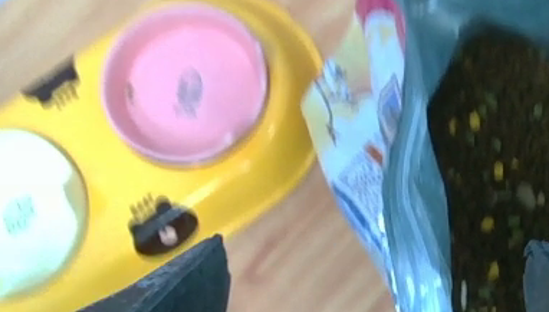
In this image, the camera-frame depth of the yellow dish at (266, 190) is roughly five hundred thirteen millimetres.
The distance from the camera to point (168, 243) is five hundred three millimetres.
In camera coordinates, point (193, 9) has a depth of five hundred eighteen millimetres.
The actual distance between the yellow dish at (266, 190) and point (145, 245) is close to one hundred one millimetres.
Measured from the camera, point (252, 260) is five hundred fifteen millimetres away.
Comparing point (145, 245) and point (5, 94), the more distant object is point (5, 94).
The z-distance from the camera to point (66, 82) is five hundred thirty-five millimetres.
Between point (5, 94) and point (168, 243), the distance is two hundred fifteen millimetres.
